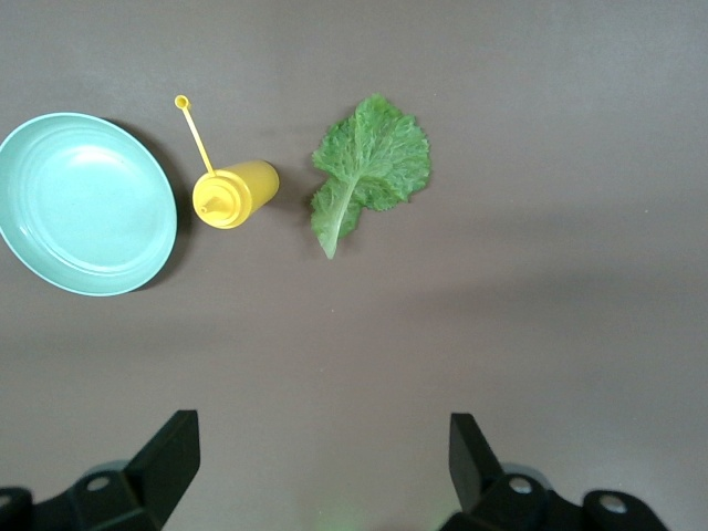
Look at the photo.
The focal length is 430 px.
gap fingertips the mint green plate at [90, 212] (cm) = 44.6
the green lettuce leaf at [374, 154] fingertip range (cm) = 33.7
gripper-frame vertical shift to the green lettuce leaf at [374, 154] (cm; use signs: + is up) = 14.4
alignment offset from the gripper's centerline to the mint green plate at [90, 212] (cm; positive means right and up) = (-28.7, 8.4)
